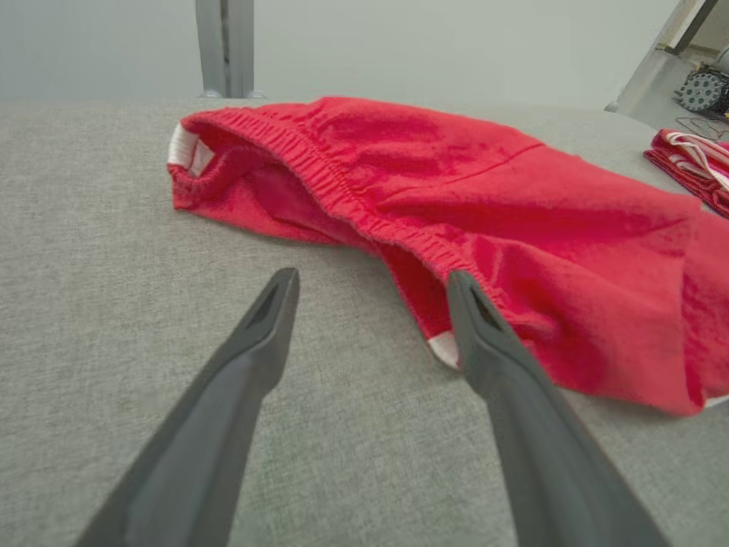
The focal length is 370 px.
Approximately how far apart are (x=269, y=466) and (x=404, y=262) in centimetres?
9.3

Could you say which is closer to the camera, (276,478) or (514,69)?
(276,478)

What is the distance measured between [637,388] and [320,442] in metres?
0.123

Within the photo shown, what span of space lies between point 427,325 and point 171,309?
0.107 m

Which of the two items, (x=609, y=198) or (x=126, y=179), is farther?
(x=126, y=179)

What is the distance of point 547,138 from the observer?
0.355 meters

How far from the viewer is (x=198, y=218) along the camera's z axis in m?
0.185

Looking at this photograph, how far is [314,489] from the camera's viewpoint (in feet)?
0.393

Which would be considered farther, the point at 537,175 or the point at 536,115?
the point at 536,115

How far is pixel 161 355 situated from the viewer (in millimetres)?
136

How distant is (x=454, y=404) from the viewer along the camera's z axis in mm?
147

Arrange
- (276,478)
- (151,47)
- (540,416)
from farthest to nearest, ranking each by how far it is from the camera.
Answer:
(151,47), (276,478), (540,416)

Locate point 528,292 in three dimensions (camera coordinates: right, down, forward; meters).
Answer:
(0.069, 0.008, 0.155)

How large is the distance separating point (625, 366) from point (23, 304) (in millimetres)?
236

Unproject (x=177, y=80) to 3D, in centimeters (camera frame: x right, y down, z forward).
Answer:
(-28.1, -29.0, 53.2)

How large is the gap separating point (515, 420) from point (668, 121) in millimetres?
2440

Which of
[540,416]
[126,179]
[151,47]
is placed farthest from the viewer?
[151,47]

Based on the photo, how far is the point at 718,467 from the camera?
15.9 centimetres

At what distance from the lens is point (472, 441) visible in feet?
0.460

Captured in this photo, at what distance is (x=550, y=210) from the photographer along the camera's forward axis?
16.0 centimetres

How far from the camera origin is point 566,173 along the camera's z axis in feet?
0.540

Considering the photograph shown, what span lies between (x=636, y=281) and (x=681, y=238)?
0.038 meters

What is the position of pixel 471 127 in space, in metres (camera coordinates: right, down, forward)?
(0.049, -0.067, 0.165)
